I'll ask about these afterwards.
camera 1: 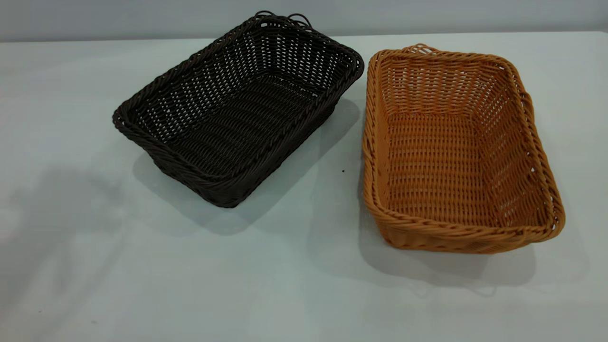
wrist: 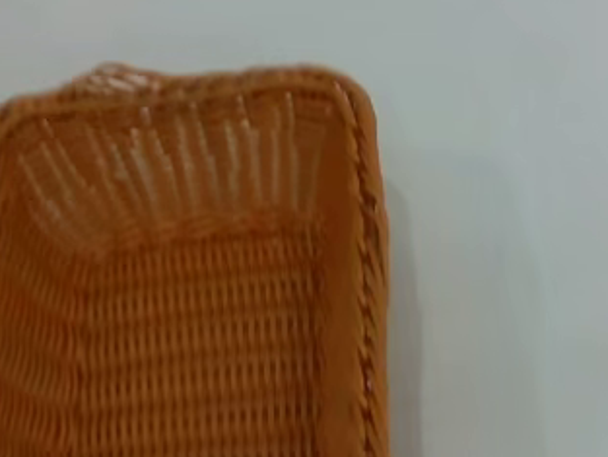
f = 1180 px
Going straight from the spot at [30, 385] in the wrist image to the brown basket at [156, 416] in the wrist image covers 60 mm.
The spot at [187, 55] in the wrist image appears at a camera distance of 703 mm.
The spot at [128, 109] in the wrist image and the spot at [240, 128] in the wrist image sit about 54 mm from each other.
